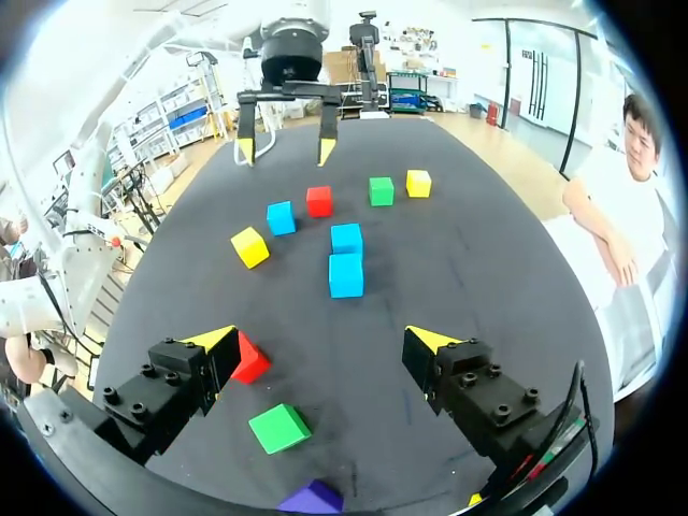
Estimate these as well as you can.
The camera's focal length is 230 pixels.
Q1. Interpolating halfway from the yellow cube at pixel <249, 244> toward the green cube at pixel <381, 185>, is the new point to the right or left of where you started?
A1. right

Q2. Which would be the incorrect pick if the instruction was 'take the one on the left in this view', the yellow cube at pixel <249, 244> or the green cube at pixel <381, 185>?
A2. the green cube

